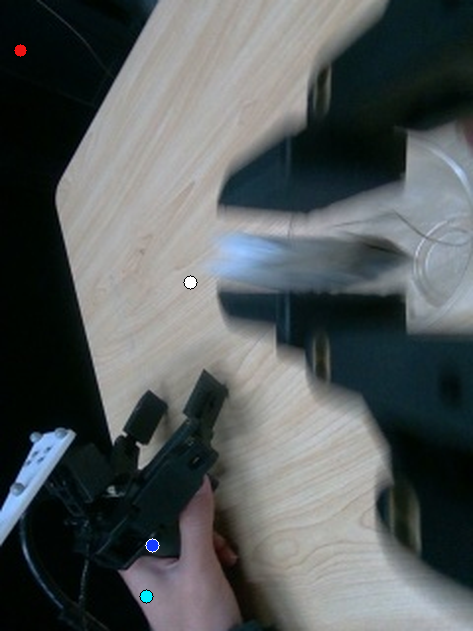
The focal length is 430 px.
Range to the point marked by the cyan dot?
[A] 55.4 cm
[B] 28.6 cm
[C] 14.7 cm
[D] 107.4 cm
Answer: [B] 28.6 cm
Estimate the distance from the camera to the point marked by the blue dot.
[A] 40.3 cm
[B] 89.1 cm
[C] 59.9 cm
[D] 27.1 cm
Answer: [D] 27.1 cm
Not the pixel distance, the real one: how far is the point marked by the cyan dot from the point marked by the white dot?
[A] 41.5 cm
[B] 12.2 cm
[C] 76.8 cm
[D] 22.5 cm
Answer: [D] 22.5 cm
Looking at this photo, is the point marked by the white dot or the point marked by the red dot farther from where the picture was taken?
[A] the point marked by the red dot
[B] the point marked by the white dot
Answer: [A] the point marked by the red dot
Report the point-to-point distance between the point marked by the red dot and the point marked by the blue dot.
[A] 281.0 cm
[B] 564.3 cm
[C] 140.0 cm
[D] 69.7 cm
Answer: [C] 140.0 cm
